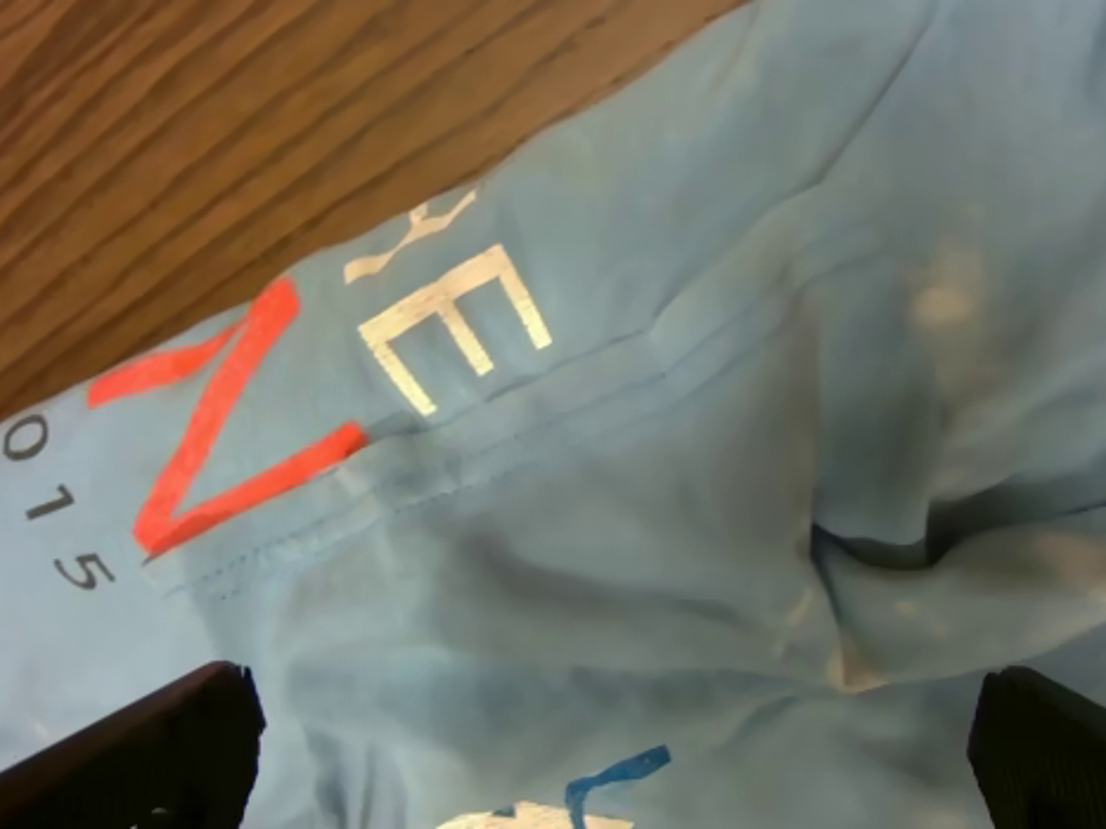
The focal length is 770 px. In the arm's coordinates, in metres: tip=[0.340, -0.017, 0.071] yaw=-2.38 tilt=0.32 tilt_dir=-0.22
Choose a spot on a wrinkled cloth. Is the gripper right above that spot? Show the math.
Wrinkled cloth: at (813, 474)
Spot straight below the gripper: (669, 554)
Offset right in the picture ≈ 0.027 m
Offset up in the picture ≈ 0.017 m
Picture right, in the arm's axes = (cos(yaw), sin(yaw)) = (cos(-2.38), sin(-2.38)) = (-0.724, -0.690)
Picture up, in the arm's axes = (-sin(yaw), cos(yaw)) = (0.690, -0.724)
Move = offset right × picture right + offset up × picture up = 0.027 × (-0.724, -0.690) + 0.017 × (0.690, -0.724) = (-0.008, -0.031) m
New position = tip + move = (0.340, -0.017) + (-0.008, -0.031) = (0.332, -0.048) m
Distance to move = √((-0.008)² + (-0.031)²) = 0.032 m
Lined up (within 0.02 m)? 0.032 ≥ 0.02, so no
